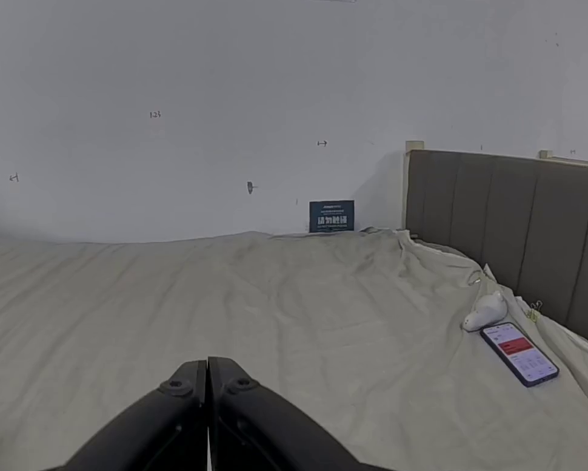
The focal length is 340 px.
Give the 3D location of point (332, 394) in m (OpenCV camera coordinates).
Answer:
(0.062, 0.222, 0.459)

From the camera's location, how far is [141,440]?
0.195 feet

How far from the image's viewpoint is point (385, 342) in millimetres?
577

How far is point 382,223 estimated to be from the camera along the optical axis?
1371mm

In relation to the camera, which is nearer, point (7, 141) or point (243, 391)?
point (243, 391)

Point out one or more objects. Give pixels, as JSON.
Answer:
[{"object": "grey headboard", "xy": [574, 250]}]

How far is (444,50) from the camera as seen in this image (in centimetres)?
124.1

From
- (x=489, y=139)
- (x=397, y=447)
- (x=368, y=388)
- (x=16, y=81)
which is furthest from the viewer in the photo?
(x=489, y=139)

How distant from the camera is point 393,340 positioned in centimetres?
58.2

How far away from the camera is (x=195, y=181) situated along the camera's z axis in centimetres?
120.8

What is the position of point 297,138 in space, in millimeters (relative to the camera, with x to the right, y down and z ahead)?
(19, -351, 1235)

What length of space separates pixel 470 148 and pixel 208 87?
111.2 cm

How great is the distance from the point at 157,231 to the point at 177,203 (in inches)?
5.26

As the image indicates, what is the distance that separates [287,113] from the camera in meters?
1.21

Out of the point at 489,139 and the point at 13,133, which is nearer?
the point at 13,133

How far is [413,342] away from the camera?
572mm

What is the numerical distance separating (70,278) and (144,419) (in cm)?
89.4

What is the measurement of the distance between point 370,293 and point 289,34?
0.95 meters
